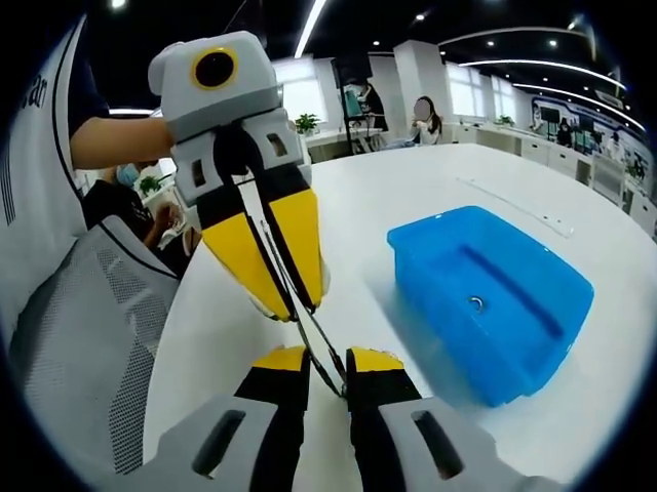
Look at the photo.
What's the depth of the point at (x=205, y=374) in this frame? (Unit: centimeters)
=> The depth is 14.2 cm.
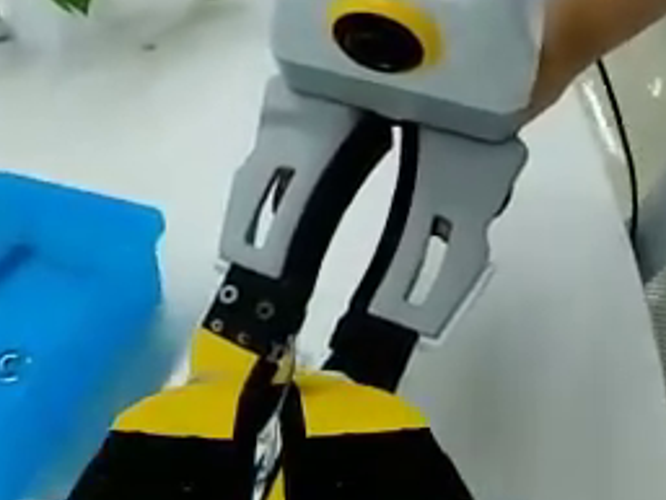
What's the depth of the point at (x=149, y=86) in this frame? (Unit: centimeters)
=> The depth is 49.4 cm.
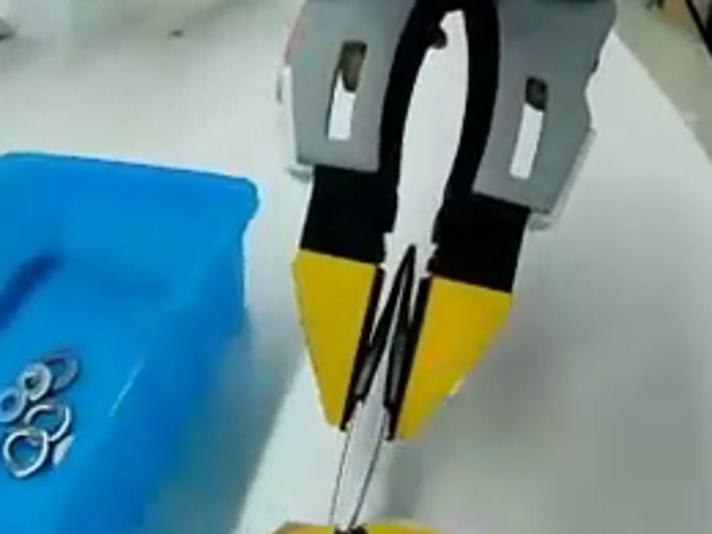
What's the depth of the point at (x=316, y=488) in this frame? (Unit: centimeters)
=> The depth is 16.4 cm.
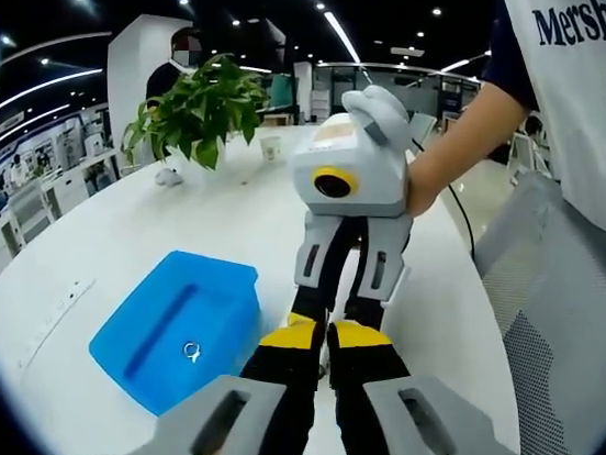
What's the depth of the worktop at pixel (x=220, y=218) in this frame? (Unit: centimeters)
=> The depth is 43.0 cm.
